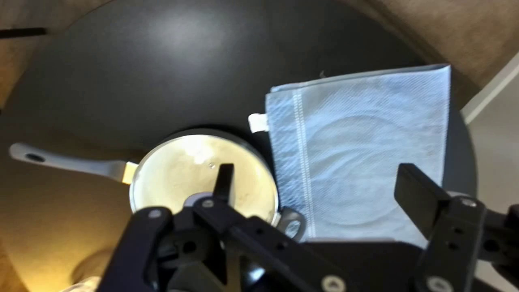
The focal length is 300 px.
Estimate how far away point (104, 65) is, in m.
0.53
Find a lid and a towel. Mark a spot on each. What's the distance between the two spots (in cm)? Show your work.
Lid: at (177, 169), depth: about 59.5 cm
Towel: at (359, 123), depth: about 56.9 cm
Difference in the image plane: about 36.7 cm
Depth difference = 59.5 - 56.9 = 2.6 cm
Straight-line distance = sqrt(difference in the image plane^2 + depth difference^2) = sqrt(36.7^2 + 2.6^2) = 36.8 cm
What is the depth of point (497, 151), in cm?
106.4
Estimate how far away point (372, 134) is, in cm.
57.8
